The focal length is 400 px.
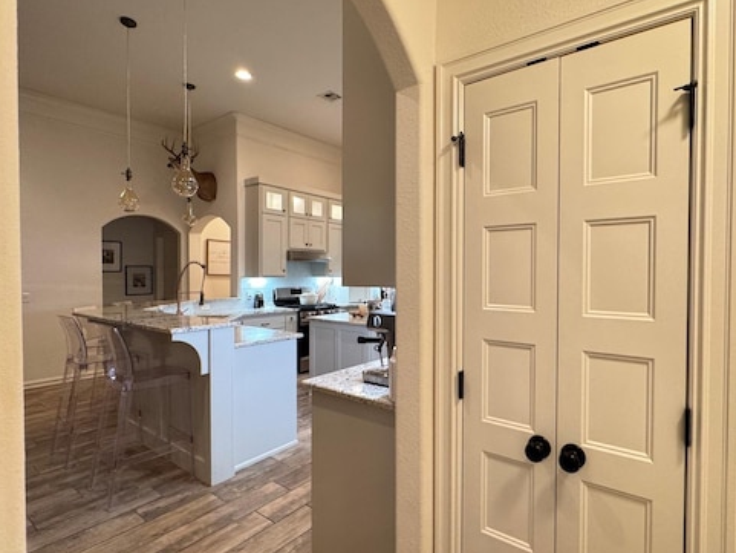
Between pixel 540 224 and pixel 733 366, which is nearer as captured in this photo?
pixel 733 366

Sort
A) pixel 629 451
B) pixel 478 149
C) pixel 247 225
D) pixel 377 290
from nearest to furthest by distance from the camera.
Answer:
pixel 629 451 → pixel 478 149 → pixel 247 225 → pixel 377 290

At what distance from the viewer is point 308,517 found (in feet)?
8.24

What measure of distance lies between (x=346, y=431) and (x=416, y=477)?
0.48 m

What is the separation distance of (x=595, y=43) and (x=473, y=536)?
1660 millimetres

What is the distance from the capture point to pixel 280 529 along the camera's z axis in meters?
2.40

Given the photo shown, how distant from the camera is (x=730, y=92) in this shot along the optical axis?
35.2 inches

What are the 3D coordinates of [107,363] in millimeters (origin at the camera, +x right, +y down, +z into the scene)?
(-1915, 656, 3195)

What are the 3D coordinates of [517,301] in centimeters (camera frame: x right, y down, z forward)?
(50, 8, 126)

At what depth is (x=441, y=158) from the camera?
142cm

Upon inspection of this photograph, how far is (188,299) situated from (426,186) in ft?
21.1

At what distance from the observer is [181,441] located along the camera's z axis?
3226 millimetres

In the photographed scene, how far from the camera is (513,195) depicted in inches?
49.7

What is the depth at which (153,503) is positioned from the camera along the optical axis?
2.76m

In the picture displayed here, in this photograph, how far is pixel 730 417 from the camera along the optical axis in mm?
901

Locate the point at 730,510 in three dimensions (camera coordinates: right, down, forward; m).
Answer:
(0.92, 0.59, 0.90)

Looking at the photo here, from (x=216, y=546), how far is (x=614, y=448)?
219 centimetres

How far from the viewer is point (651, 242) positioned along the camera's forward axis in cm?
101

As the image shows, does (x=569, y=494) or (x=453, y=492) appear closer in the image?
(x=569, y=494)

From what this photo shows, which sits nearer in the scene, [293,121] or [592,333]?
[592,333]

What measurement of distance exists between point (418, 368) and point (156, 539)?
2.03 m

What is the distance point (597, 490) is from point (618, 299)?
583 mm

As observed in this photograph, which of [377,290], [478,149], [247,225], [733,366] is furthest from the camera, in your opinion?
[377,290]
